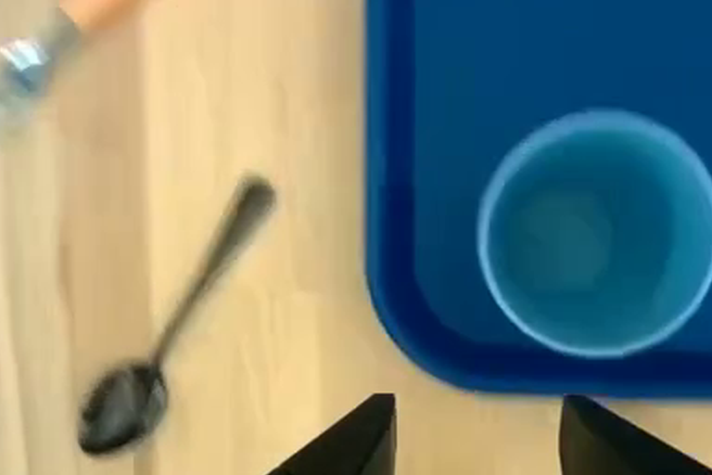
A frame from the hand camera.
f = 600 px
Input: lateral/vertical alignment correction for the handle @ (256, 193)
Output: 9.7 centimeters left and 0.9 centimeters up
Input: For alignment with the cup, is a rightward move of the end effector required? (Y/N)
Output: Y
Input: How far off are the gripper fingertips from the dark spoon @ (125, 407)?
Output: 28.0 centimeters
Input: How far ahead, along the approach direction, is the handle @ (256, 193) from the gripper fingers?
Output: 22.1 centimeters
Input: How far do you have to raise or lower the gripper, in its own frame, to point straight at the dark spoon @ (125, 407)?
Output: 10.3 centimeters down
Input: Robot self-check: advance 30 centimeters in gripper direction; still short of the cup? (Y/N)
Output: N
